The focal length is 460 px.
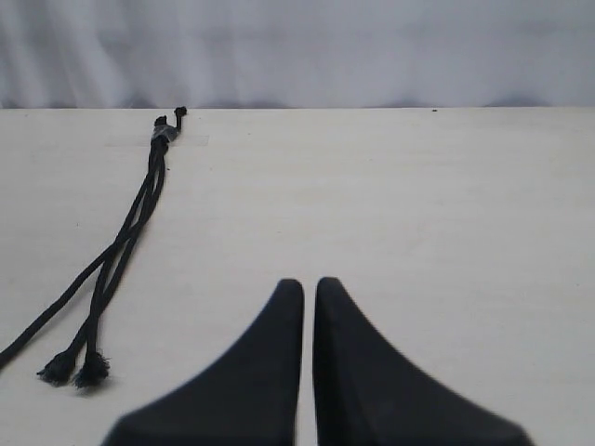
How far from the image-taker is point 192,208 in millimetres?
491

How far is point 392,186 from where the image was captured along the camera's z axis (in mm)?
514

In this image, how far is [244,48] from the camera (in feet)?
2.191

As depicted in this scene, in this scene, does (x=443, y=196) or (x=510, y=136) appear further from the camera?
(x=510, y=136)

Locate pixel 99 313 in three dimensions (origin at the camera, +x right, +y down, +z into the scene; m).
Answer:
(-0.157, 0.087, 0.367)

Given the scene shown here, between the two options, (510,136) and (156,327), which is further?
(510,136)

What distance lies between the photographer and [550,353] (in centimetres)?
32.6

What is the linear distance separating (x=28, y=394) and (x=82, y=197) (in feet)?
0.819

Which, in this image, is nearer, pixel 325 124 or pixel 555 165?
pixel 555 165

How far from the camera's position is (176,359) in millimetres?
333

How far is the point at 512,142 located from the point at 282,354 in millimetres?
594

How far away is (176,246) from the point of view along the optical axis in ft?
1.440

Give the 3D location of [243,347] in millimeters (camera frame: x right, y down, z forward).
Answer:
(-9, 25, 81)

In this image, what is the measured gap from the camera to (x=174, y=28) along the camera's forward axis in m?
0.658

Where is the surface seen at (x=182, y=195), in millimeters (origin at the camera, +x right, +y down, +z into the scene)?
(-127, -10, 512)

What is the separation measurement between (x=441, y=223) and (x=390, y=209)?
0.053 metres

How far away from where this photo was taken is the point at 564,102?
0.683 m

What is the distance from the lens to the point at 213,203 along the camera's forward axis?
49.8 centimetres

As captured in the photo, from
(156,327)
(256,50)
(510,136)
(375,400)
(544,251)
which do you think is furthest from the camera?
(256,50)

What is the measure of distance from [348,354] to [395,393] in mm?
14

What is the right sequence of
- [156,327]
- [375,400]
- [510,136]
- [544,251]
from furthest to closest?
[510,136]
[544,251]
[156,327]
[375,400]

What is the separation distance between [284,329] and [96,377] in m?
0.276

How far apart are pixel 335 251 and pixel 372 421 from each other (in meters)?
0.369
